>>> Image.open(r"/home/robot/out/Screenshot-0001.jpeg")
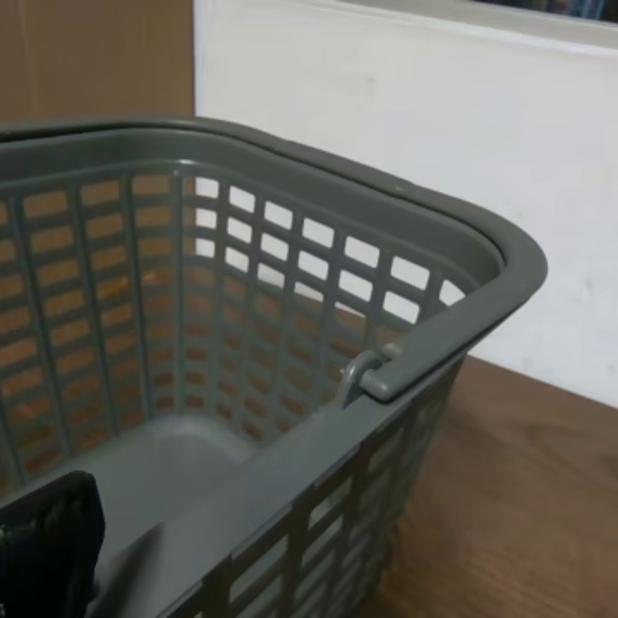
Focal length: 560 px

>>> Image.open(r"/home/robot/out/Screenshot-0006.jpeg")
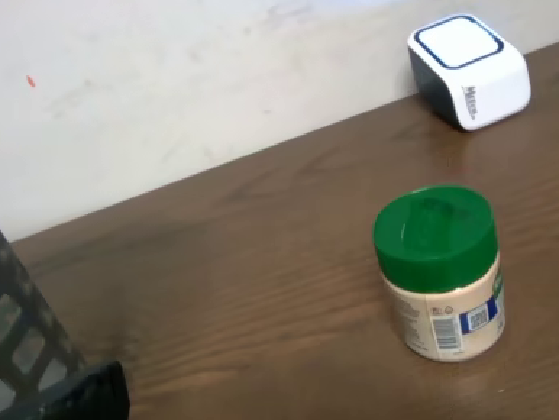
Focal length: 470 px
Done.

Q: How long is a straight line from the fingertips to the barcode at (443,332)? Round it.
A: ~18 cm.
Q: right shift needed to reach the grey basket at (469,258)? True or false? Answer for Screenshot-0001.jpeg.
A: True.
